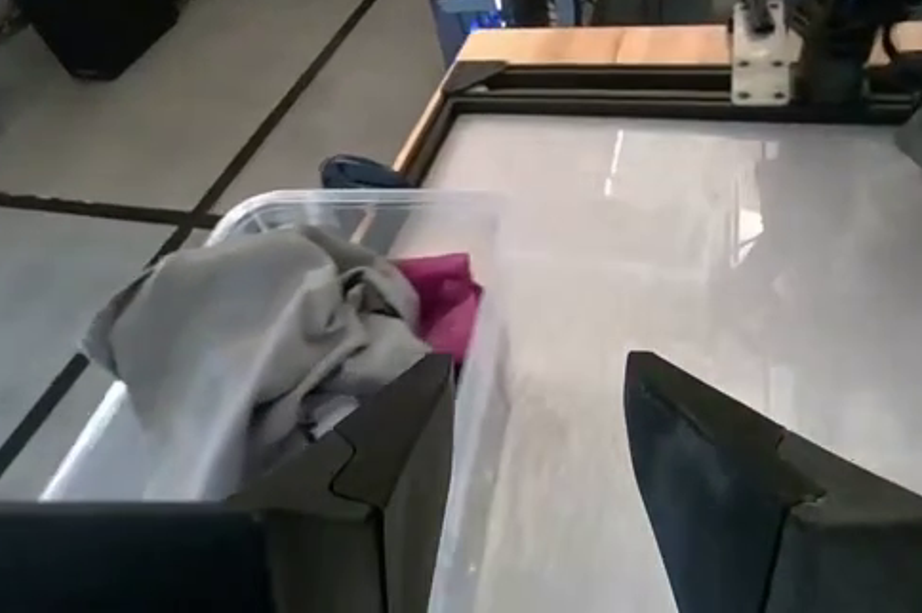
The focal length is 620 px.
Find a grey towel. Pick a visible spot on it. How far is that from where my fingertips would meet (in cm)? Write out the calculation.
Where the fingertips would meet: pixel (547, 383), depth ~ 11.0 cm
Grey towel: pixel (254, 334), depth ~ 30.2 cm
Forward = object depth - fingertip depth = 30.2 - 11.0 = 19.2 cm
Right of the fingertips ~ -12.6 cm
Down from the fingertips ~ 1.0 cm
Straight-line distance = sqrt(forward**2 + right**2 + down**2) = sqrt(19.2**2 + (-12.6)**2 + 1.0**2) = 23.0 cm
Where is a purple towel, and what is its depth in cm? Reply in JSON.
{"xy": [437, 273], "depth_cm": 35.9}
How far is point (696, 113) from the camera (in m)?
0.602
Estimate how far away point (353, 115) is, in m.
2.411
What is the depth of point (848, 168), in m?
0.526
